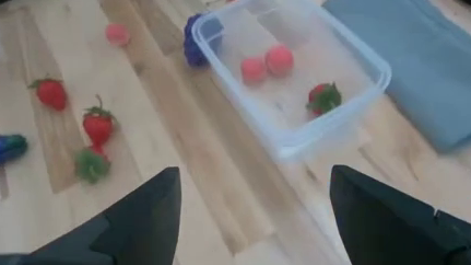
**Question:** If the red strawberry at <50, 92> were mistakenly moved to exactly where the round pink fruit at <279, 55> is, would it shift to the right or left? Answer in JSON.
**Answer:** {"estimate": "right"}

**Question:** If someone wants to set a spoon beside the round pink fruit at <279, 55> on the side opposite the gripper, which side, left or right, in the camera's view should they use? Answer in JSON.
**Answer:** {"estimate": "right"}

